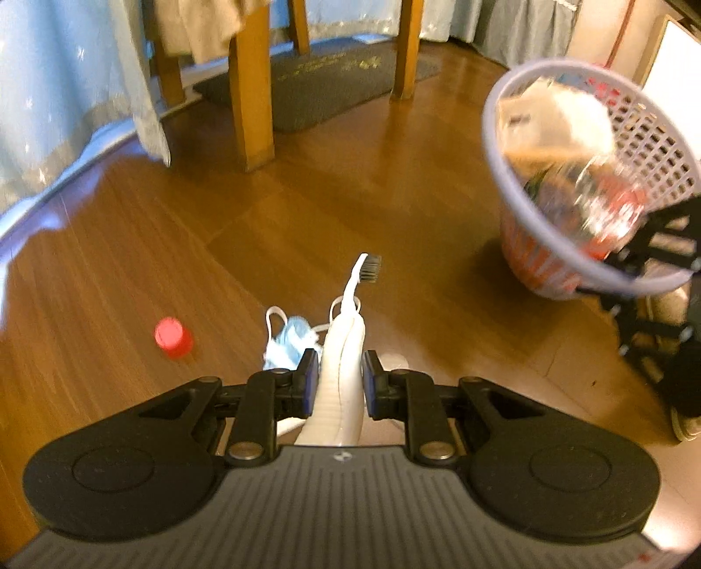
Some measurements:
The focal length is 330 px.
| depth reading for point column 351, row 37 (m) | 0.902 |
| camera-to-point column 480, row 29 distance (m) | 0.928 |
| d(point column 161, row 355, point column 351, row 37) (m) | 1.113 |
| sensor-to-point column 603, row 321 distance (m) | 0.347 |
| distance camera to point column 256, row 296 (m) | 0.354 |
